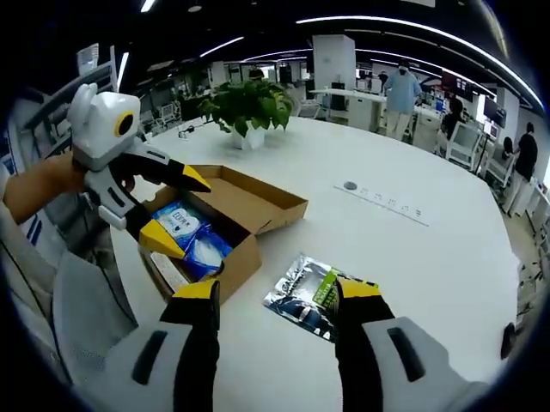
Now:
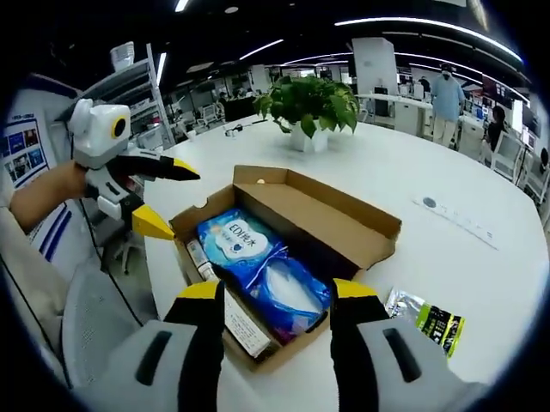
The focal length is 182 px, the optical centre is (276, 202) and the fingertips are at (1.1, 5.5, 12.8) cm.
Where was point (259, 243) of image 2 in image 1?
[192, 224]
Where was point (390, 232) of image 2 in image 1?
[288, 207]
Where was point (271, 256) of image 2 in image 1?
[199, 232]
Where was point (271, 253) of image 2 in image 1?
[198, 230]
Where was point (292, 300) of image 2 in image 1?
[209, 260]
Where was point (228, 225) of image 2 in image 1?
[172, 213]
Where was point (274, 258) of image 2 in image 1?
[201, 233]
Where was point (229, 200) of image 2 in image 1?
[173, 194]
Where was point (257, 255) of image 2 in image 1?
[190, 233]
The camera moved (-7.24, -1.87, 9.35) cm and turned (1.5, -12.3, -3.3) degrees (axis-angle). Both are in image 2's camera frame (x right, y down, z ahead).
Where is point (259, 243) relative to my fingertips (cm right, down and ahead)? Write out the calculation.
In image 1: (192, 224)
Lens distortion: too large to triangulate
Depth by eye ≈ 29.3 cm
Right of the camera = (x − centre x) × depth / focal length = (259 − 276) × 29.3 / 182 = -2.7 cm
Down from the camera = (y − centre y) × depth / focal length = (243 − 202) × 29.3 / 182 = 6.6 cm
From the fingertips = (right, down, depth) − fingertips = (-2.7, 6.6, 29.3) − (1.1, 5.5, 12.8) = (-3.8, 1.1, 16.5) cm
If I closed now, would that point be between the fingertips? no
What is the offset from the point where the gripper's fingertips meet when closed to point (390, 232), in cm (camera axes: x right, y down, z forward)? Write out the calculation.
In image 1: (288, 207)
Lens distortion: too large to triangulate
Depth by eye ≈ 27.1 cm
Right of the camera ≈ 20.1 cm
Down from the camera ≈ 5.2 cm
From the fingertips = (right, down, depth) − fingertips = (20.1, 5.2, 27.1) − (1.1, 5.5, 12.8) = (19.0, -0.3, 14.3) cm
If I closed now, would that point be between the fingertips? no
